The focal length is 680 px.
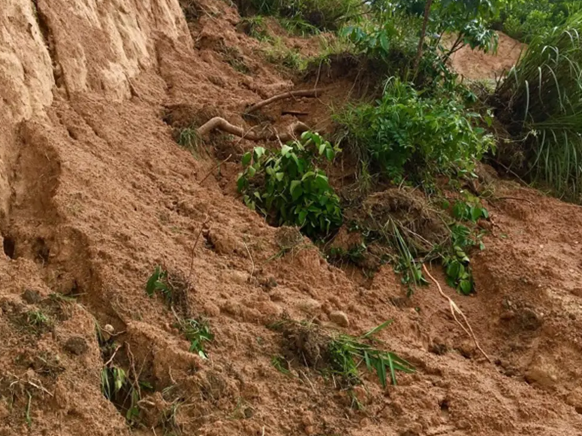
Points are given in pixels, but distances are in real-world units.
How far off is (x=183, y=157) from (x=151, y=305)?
141cm

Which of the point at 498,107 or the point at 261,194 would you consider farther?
the point at 498,107

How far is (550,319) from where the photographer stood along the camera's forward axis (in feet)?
11.4

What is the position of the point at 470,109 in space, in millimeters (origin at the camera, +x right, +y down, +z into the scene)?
(1401, -852, 5258)

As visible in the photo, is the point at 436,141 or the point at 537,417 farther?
the point at 436,141

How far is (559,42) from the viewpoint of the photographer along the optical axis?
17.2 ft

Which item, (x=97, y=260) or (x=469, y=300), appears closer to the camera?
(x=97, y=260)

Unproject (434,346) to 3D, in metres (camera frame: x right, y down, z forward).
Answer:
(0.69, 0.62, 3.30)

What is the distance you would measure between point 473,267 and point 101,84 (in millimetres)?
2455

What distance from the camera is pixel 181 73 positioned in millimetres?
4877

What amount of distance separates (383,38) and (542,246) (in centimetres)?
189

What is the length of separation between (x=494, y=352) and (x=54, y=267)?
213cm

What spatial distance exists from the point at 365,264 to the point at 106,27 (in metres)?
2.33

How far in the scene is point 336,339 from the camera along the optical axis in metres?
2.96

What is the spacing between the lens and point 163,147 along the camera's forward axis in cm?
393

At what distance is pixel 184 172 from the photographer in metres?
3.82

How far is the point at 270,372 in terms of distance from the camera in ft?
8.81

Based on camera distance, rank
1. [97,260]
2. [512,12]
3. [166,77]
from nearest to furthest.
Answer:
[97,260], [166,77], [512,12]

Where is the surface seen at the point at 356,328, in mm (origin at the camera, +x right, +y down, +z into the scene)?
(301, 510, 3161)

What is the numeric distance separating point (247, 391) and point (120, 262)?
0.76 m

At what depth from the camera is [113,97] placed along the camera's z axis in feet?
13.4

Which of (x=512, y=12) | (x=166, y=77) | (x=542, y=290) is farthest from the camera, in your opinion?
(x=512, y=12)

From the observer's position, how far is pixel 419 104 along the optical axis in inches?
169
